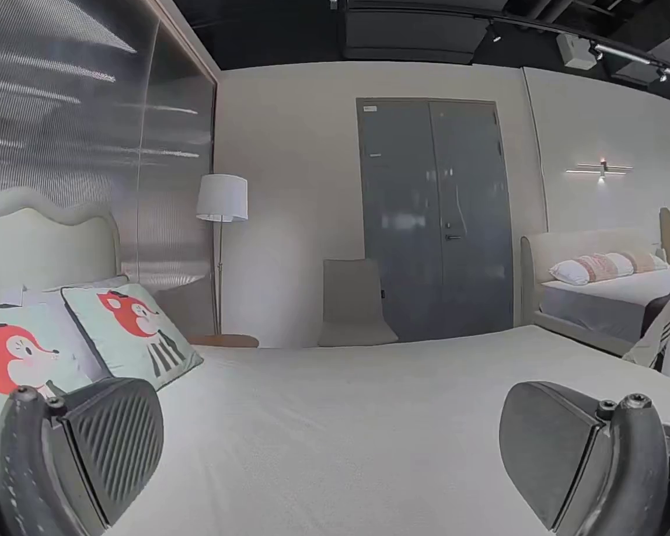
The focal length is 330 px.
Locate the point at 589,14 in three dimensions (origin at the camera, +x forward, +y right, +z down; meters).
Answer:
(2.558, 3.367, -3.171)

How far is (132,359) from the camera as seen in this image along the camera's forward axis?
0.848 m

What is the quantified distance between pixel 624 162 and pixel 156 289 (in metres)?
4.892

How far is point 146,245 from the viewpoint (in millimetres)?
1801

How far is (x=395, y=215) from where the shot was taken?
114.92 inches

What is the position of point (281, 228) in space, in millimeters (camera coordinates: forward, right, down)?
(2890, -473, -349)

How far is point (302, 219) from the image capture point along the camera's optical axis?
289.5 centimetres

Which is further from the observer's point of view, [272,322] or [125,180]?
[272,322]

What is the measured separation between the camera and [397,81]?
9.318ft

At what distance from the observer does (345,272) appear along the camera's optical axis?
85.86 inches

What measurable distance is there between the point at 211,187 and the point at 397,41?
212.8 cm

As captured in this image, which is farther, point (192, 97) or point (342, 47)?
point (342, 47)

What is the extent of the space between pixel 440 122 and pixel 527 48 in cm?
163.4

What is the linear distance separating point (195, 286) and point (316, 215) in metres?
1.200

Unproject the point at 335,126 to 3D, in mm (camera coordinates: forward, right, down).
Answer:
(2867, 7, -1296)

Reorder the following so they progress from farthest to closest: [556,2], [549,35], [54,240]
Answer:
[549,35], [556,2], [54,240]

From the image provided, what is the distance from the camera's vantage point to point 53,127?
94.7cm

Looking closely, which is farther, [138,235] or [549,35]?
[549,35]

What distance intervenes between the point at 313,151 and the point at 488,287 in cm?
209.3

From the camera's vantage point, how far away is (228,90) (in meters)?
2.836

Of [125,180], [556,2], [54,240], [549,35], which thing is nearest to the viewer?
[54,240]

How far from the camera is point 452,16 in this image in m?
2.083

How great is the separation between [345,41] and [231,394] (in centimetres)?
296.1
